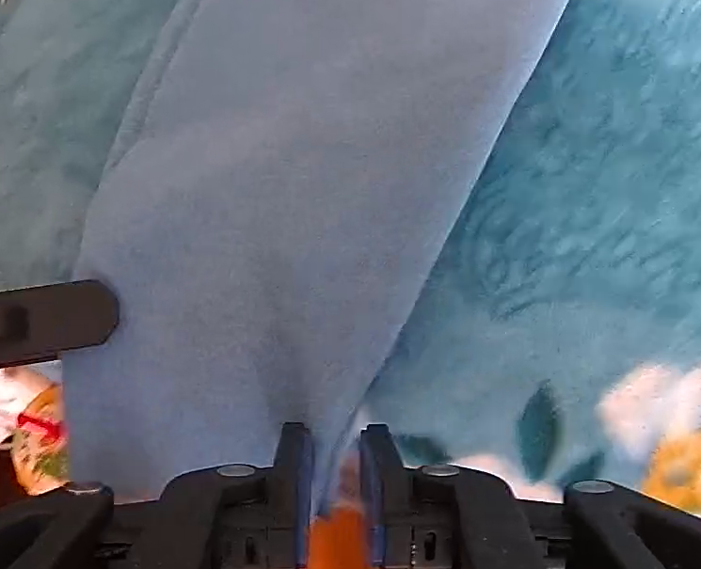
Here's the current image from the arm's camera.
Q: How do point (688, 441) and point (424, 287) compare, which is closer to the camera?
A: Point (688, 441)
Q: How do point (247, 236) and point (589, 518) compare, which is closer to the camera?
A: Point (589, 518)
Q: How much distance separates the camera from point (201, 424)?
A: 166 mm
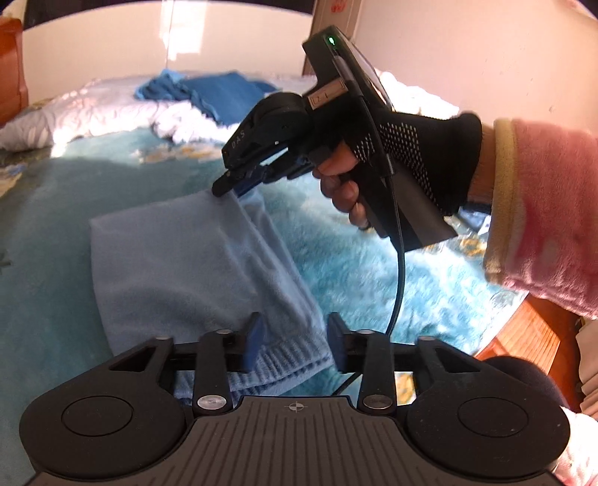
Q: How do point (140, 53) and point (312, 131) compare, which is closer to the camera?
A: Point (312, 131)
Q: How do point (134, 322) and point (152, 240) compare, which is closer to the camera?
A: Point (134, 322)
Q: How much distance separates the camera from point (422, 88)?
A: 2074 mm
